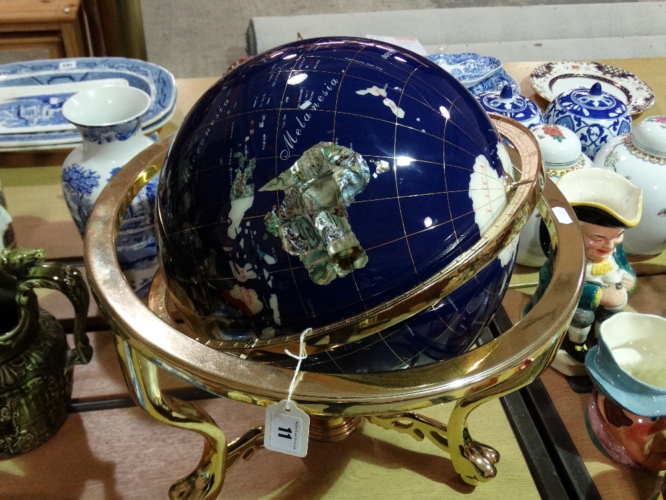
Operator: Could you figure out which of the blue and white ceramic vase @ x=102, y=162 and the table globe @ x=333, y=205 is farther away? Answer in a sentence.
Robot: The blue and white ceramic vase is further away.
Operator: Work out how much farther the floral decorated plate @ x=588, y=77 lies from the camera than the point at x=138, y=221 does. I need it in inches. Tell me briefly.
Robot: Approximately 21.7 inches.
Operator: Is it the case that the point at x=215, y=143 lies farther from the camera than the point at x=61, y=30?
Robot: nope
Operator: What's the range from the camera to the point at x=387, y=400 in inches? Answer in a sentence.
Robot: That's 31.0 inches.
Operator: How much is the distance from the floral decorated plate @ x=588, y=77 to the blue and white ceramic vase @ x=102, y=162 in inches? Tell me briefly.
Robot: Around 36.6 inches.
